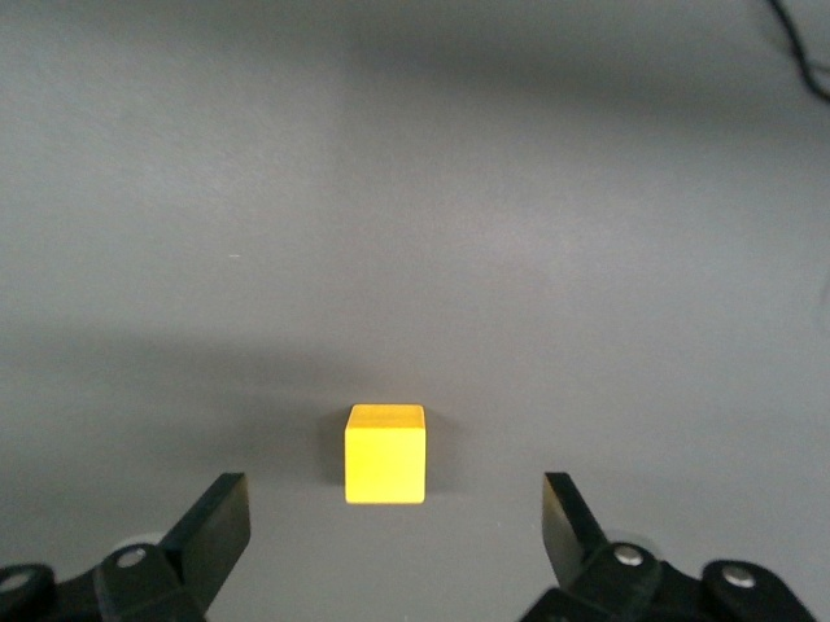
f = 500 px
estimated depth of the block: 12.1 in
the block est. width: 1.9 in
